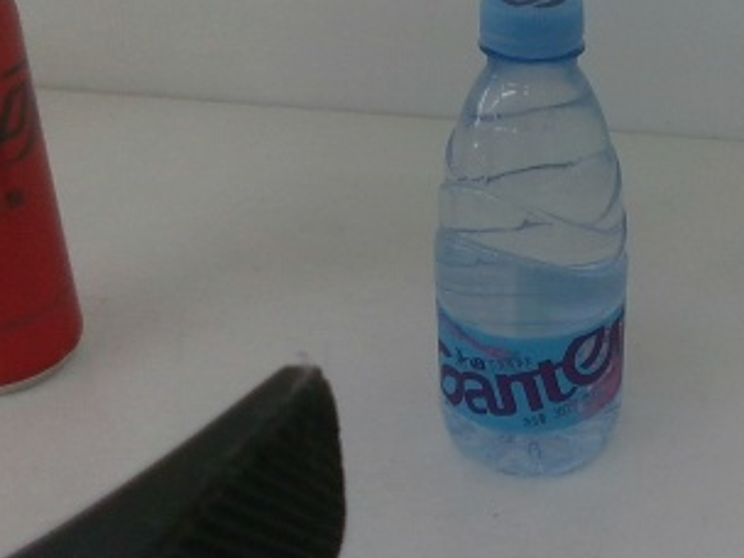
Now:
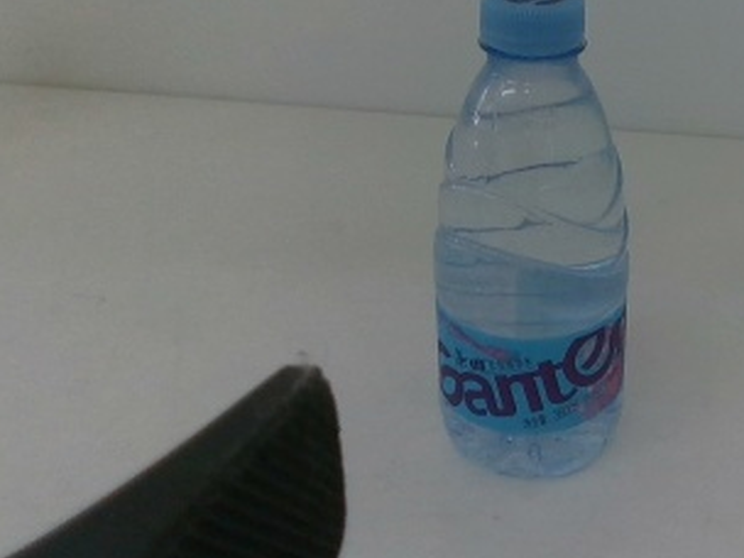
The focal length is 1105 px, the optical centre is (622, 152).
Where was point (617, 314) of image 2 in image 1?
[616, 314]
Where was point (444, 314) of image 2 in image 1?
[444, 314]
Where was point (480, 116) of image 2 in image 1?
[480, 117]
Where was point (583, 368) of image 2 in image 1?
[582, 367]
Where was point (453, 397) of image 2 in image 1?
[454, 396]
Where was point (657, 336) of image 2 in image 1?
[655, 336]
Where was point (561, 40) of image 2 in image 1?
[560, 42]
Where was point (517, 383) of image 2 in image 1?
[517, 382]
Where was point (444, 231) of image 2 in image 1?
[444, 232]
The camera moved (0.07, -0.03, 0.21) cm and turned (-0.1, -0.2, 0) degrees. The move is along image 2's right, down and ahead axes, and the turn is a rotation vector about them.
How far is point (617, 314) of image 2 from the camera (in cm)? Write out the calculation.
In image 1: (616, 314)
Lens distortion: small
With the camera's turn undone = (616, 314) rotated by (0.1, 0.2, 0) degrees = (620, 312)
Parallax in x = 620 − 617 = 3 px, too small to triangulate
Depth by eye ≈ 36.7 cm
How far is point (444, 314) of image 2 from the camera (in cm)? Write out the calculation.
In image 1: (444, 314)
Lens distortion: small
With the camera's turn undone = (444, 314) rotated by (0.1, 0.2, 0) degrees = (448, 312)
Parallax in x = 448 − 444 = 4 px, too small to triangulate
Depth by eye ≈ 35.8 cm
